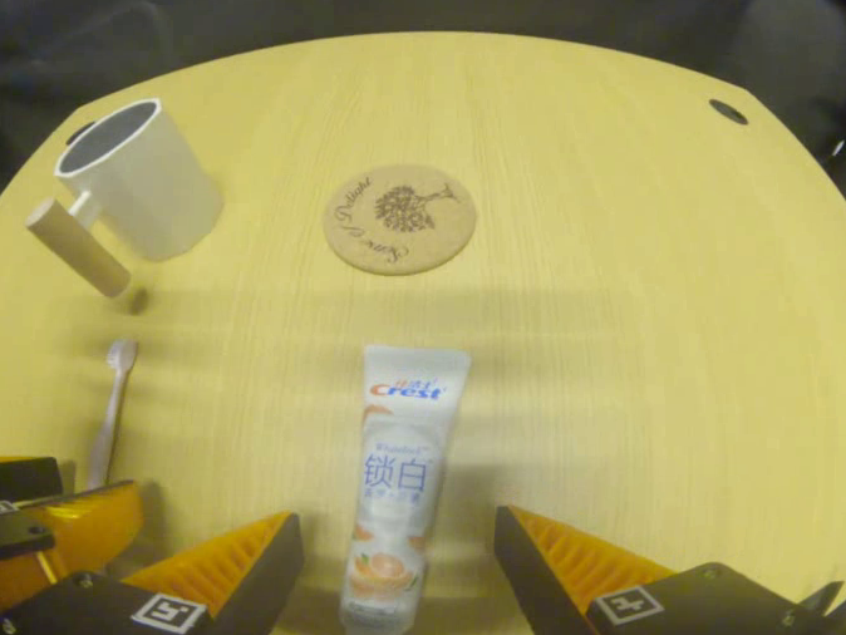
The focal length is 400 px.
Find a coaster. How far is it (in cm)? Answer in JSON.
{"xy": [402, 215], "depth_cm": 22.7}
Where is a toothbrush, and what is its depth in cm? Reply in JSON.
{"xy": [123, 353], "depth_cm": 19.6}
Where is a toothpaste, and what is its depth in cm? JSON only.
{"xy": [413, 374], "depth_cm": 17.6}
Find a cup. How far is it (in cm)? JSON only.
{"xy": [128, 167], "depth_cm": 15.2}
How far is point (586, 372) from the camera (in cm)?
17.8
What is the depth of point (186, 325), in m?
0.209
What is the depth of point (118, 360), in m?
0.193
